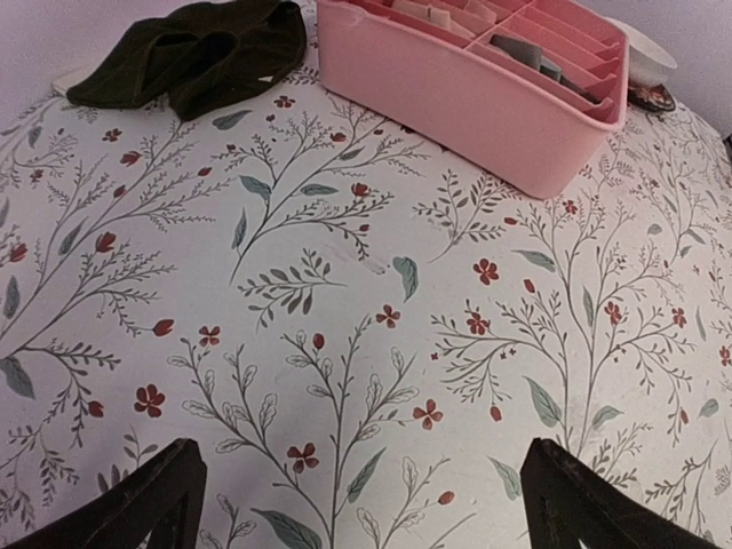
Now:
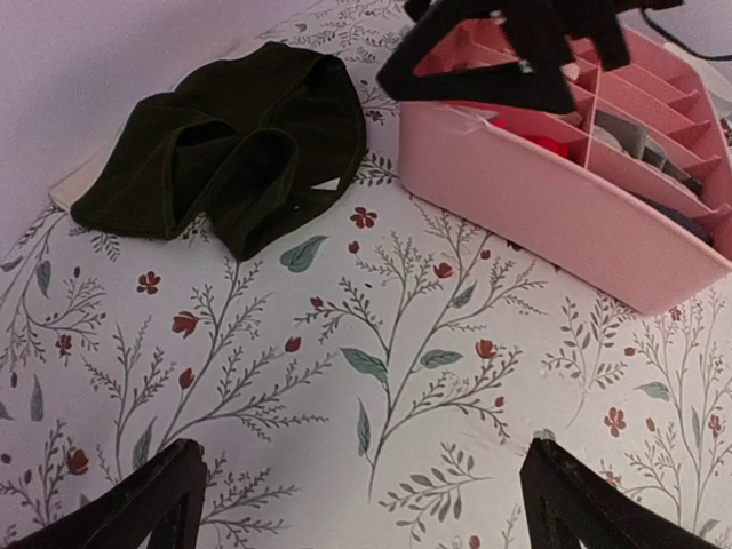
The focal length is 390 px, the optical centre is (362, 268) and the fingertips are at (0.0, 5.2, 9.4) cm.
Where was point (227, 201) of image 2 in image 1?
[182, 82]
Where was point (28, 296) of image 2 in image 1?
[18, 149]
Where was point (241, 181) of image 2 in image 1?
[197, 70]
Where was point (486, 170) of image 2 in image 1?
[374, 55]
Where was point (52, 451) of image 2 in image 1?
[2, 246]
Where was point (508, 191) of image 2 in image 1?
[393, 72]
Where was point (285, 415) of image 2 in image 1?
[183, 215]
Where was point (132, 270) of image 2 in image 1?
[102, 128]
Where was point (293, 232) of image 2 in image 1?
[227, 107]
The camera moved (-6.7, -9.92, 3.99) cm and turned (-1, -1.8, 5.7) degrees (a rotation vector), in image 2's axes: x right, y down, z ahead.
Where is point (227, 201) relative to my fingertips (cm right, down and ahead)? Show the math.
Same point in image 1: (182, 82)
Lens distortion: too large to triangulate
Depth ≈ 23.0 cm
Right of the camera ≈ -8.4 cm
Down from the camera ≈ -4.2 cm
Offset = (right, down, depth) − fingertips = (-8.4, -4.2, 23.0) − (0.0, 5.2, 9.4) = (-8.4, -9.4, 13.6) cm
Is that point where the fingertips would close? no
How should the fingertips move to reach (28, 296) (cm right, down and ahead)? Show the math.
Same point in image 1: (18, 149)
Lens distortion: too large to triangulate
Depth ≈ 20.6 cm
Right of the camera ≈ -23.7 cm
Down from the camera ≈ 2.0 cm
Offset = (right, down, depth) − fingertips = (-23.7, 2.0, 20.6) − (0.0, 5.2, 9.4) = (-23.7, -3.2, 11.2) cm
Is that point where the fingertips would close? no
